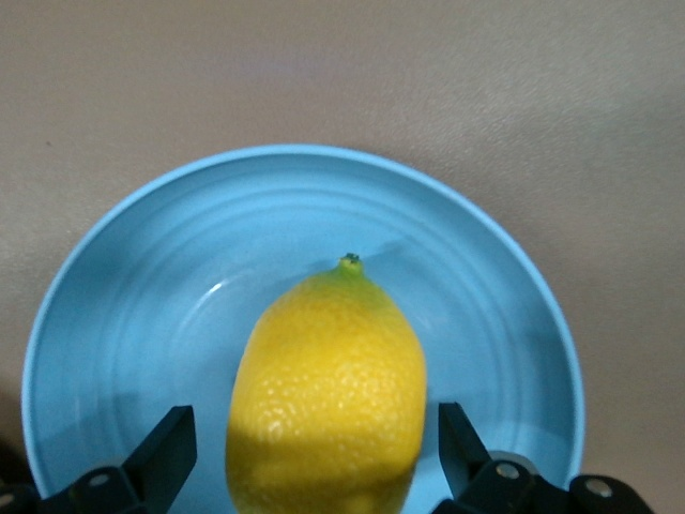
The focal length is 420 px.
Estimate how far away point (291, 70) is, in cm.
15.3
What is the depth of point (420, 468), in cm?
16.2
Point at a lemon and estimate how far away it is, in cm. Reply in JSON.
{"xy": [326, 393], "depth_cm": 10.5}
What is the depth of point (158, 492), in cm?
11.9
